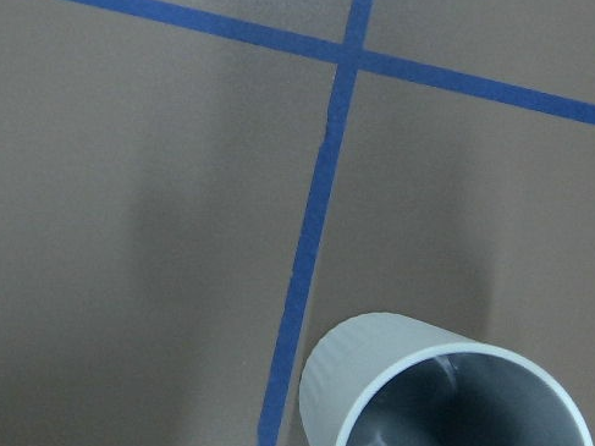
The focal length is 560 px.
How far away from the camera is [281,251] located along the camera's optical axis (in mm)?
265

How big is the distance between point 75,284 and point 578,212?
242mm

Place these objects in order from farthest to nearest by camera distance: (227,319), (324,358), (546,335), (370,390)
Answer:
(546,335), (227,319), (324,358), (370,390)

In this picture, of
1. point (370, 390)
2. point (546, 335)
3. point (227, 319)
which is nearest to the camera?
point (370, 390)

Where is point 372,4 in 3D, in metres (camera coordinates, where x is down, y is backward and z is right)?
(-0.106, -0.273, 0.036)

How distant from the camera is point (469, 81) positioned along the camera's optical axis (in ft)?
0.91

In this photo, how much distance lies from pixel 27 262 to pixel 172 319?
0.07m

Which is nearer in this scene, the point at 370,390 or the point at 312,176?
the point at 370,390

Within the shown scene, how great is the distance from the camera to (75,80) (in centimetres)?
25.3

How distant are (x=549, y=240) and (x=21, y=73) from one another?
0.26m

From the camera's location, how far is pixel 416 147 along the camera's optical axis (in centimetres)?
27.4

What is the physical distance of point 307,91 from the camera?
268 millimetres

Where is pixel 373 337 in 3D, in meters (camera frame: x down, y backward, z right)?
(0.045, -0.224, 0.029)

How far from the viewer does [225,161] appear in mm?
262

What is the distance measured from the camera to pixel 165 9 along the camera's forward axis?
25.9 centimetres

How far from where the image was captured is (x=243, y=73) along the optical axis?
0.866 ft

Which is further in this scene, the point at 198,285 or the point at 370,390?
the point at 198,285

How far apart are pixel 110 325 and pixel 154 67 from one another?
121 mm

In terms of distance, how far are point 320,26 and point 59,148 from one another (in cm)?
13.6

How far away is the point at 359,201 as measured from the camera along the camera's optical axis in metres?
0.27

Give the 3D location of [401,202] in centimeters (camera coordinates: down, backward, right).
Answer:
(-1.0, -27.3, 4.9)

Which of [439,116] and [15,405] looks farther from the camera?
[439,116]

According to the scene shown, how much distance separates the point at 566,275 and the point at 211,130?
0.18 metres
